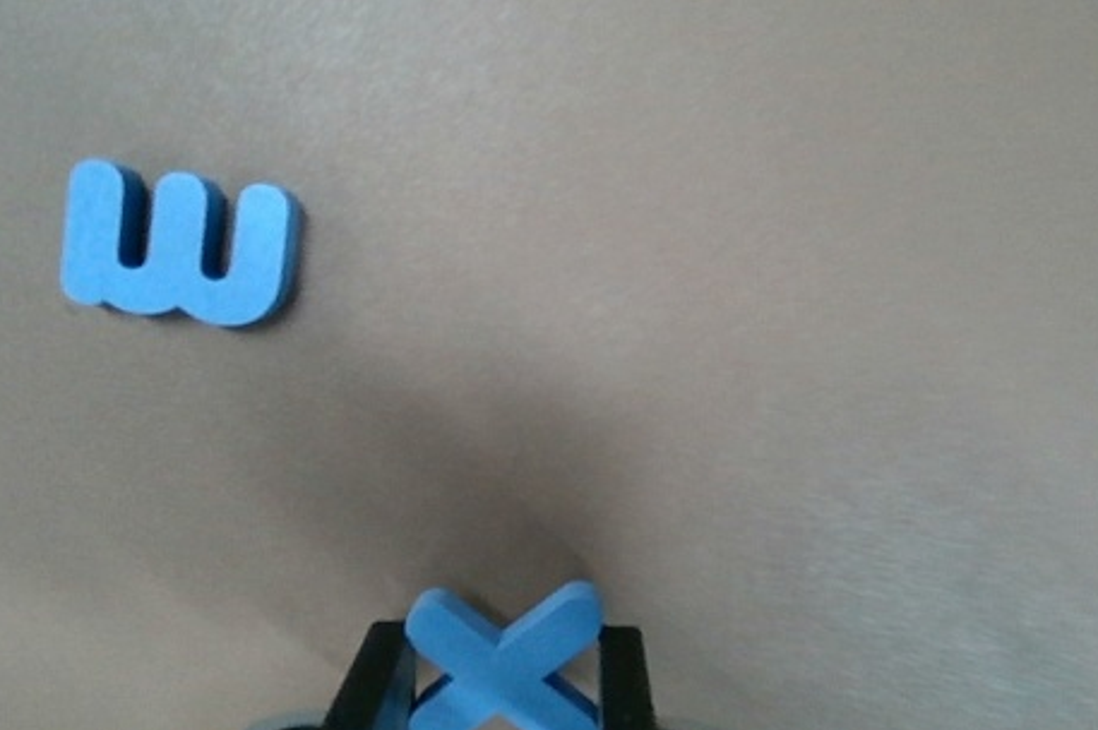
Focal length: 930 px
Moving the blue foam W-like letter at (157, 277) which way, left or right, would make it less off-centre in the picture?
right

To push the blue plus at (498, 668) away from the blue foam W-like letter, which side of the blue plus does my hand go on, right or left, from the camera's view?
left

